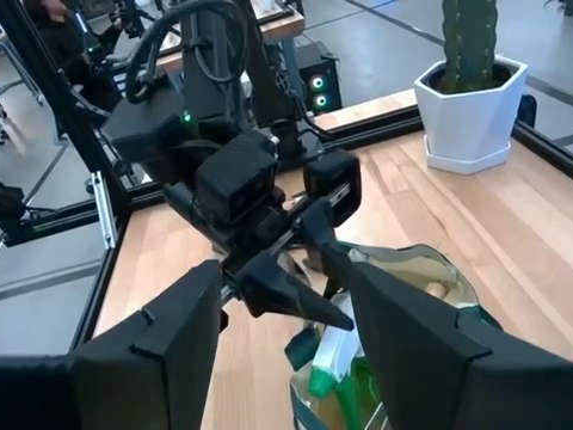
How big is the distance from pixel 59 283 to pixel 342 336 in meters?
2.211

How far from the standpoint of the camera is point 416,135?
75.2cm

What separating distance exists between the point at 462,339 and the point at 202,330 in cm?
4.8

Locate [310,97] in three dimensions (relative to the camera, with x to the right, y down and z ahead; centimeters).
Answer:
(14.6, -72.7, 240.8)

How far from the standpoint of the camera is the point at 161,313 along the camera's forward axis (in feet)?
0.229

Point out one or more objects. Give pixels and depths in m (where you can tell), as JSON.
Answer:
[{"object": "green spray bottle", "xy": [333, 358], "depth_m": 0.258}, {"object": "bag", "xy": [411, 281]}]

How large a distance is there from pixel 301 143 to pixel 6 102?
560.6 cm

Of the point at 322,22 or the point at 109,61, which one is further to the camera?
the point at 322,22

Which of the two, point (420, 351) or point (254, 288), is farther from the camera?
point (254, 288)

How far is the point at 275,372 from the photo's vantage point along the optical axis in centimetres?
43.5

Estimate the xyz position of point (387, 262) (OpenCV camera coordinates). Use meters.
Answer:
(0.088, 0.042, 0.350)

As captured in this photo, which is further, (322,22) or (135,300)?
(322,22)

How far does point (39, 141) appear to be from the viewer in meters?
3.977

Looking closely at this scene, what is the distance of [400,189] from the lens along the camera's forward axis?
638mm

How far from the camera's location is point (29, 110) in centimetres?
492.2

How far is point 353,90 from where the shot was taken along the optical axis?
3114 mm

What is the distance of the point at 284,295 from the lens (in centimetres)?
26.0

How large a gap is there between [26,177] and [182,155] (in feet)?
12.321
